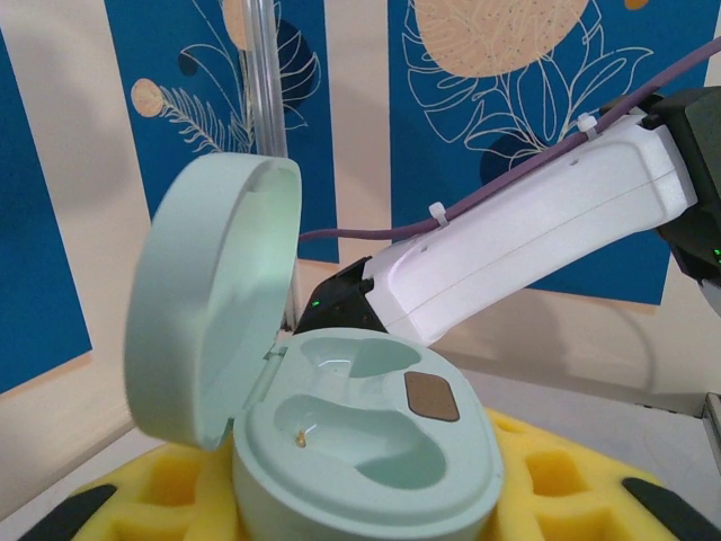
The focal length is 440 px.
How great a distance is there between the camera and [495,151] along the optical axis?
2.186 feet

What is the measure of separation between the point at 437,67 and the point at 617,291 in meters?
0.428

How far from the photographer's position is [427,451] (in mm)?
64

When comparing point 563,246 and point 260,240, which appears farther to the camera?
point 563,246

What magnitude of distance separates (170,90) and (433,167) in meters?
0.412

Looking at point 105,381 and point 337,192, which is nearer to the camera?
point 105,381

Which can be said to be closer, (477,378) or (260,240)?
(260,240)

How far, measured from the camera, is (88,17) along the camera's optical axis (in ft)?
1.724

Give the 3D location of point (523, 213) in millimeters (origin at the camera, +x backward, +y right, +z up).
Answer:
(-240, 88, 31)

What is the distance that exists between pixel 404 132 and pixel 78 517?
0.721 meters

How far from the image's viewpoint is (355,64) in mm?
723

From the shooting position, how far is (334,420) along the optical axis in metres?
0.069

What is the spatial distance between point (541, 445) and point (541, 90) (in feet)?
2.132

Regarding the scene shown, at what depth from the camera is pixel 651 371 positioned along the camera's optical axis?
2.163ft

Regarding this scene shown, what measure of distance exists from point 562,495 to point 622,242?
0.654 meters

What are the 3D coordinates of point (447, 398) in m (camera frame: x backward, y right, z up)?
(-0.077, 0.015, -0.022)

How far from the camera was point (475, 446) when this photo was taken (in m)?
0.064

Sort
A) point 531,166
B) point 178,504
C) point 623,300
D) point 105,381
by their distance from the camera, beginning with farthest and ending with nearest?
point 623,300
point 105,381
point 531,166
point 178,504

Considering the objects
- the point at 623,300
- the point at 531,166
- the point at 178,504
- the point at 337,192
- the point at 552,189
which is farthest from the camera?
the point at 337,192

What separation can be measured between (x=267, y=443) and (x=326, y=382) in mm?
20

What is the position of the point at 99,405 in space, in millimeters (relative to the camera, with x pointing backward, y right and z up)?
(-591, -352, -182)

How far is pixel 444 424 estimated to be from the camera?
0.224 ft

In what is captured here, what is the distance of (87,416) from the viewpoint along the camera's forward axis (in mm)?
577
